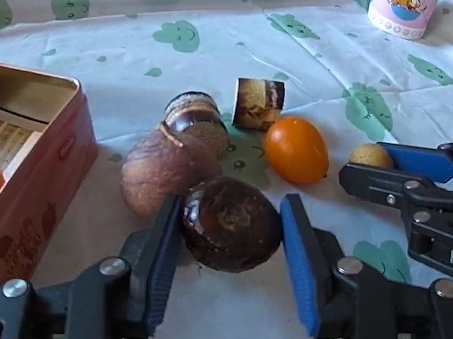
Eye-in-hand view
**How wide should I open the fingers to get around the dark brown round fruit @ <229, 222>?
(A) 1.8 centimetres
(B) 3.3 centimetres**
(B)

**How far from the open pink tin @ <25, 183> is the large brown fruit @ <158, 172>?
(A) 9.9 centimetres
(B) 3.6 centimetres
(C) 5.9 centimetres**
(C)

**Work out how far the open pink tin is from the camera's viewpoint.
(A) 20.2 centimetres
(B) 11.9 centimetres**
(B)

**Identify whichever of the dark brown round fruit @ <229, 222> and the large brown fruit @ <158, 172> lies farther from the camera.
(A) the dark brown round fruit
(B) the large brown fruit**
(B)

